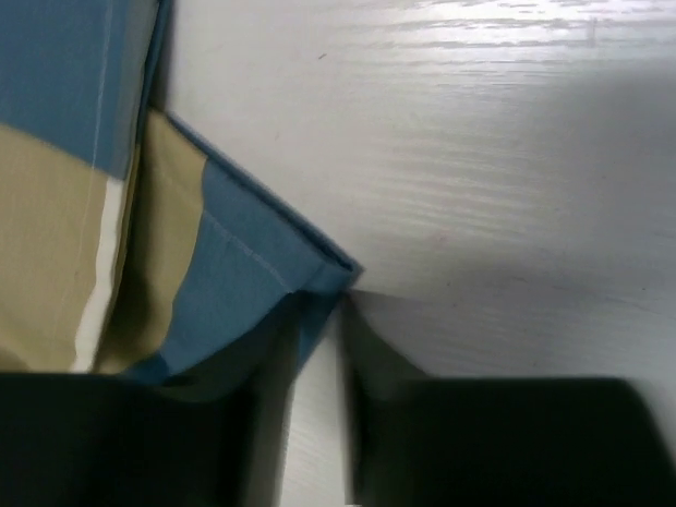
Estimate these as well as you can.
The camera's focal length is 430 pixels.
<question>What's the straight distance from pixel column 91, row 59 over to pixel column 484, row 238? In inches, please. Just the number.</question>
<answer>5.8</answer>
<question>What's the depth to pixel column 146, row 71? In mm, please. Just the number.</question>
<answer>148</answer>
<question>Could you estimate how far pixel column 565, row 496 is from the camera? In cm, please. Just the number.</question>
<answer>2.8</answer>
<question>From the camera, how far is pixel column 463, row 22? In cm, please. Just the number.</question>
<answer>10.4</answer>
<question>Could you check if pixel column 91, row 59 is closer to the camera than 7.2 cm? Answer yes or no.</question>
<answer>No</answer>
